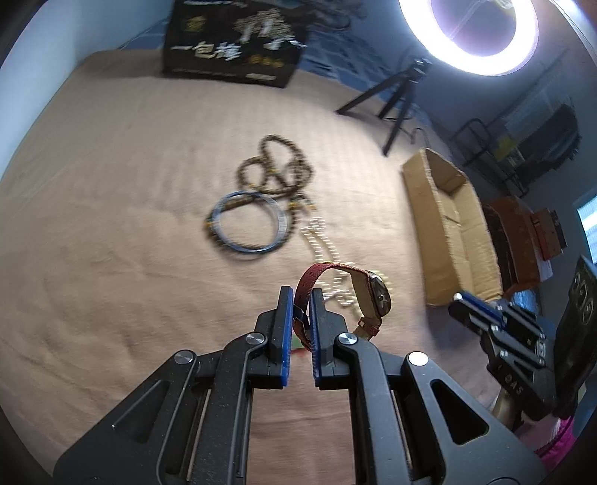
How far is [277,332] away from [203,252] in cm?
14.6

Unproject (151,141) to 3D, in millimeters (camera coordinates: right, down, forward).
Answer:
(-178, -113, 219)

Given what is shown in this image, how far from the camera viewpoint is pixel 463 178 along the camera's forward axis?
37.8cm

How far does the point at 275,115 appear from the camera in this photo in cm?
31.6

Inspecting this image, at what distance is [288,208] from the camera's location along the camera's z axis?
25.3 centimetres

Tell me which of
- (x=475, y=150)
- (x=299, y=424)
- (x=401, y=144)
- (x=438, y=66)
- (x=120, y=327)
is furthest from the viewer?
(x=475, y=150)

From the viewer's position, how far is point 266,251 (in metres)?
0.220

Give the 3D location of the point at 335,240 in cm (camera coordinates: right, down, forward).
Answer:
(4.2, 0.6, 26.0)

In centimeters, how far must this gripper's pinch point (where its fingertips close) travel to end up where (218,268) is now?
10.0

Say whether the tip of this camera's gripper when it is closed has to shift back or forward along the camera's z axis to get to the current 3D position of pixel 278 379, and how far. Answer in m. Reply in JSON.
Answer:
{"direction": "back", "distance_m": 0.071}

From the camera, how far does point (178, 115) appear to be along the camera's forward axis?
0.249 m

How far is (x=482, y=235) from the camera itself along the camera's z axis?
336 millimetres

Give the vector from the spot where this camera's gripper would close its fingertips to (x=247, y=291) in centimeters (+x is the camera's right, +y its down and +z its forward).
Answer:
(-4.6, 1.6, 6.9)

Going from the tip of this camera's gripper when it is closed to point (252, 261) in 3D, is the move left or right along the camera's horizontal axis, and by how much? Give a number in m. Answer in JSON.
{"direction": "left", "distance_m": 0.044}

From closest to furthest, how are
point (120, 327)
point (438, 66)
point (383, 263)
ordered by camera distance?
point (120, 327)
point (383, 263)
point (438, 66)

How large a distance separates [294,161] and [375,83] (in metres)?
0.570

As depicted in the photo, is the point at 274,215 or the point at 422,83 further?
the point at 422,83

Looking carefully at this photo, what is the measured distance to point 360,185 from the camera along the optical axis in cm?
31.7

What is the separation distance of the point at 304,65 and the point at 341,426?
0.697m

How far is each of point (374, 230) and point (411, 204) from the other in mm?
106

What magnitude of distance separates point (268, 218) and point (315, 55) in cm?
61.5

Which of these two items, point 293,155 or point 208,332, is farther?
point 293,155

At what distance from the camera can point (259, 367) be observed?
0.063 m

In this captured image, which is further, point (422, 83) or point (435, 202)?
point (422, 83)

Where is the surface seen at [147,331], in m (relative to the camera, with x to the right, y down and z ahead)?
(-0.128, 0.081, 0.151)

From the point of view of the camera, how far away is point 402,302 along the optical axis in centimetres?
26.0

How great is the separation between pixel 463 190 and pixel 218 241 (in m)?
0.471
